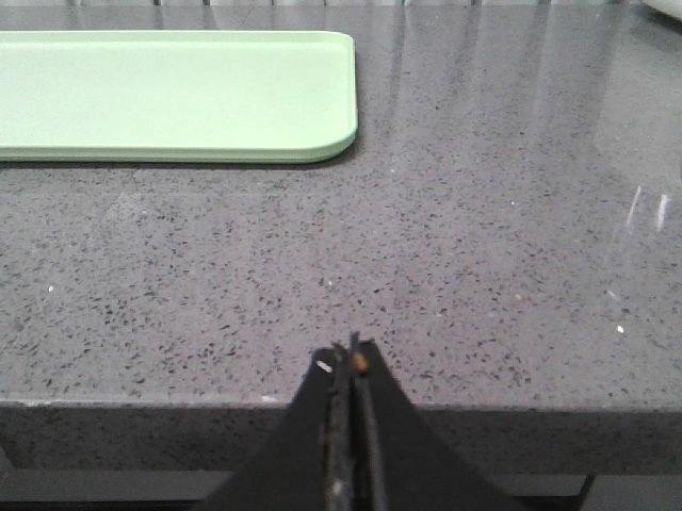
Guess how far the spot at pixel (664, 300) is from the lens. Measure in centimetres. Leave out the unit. 21.2
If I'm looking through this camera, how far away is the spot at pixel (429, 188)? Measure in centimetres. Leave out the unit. 28.8
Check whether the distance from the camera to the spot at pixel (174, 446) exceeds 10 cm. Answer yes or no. Yes
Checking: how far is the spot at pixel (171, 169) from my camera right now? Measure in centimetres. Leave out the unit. 30.9
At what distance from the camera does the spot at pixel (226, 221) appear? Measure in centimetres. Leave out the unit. 26.2
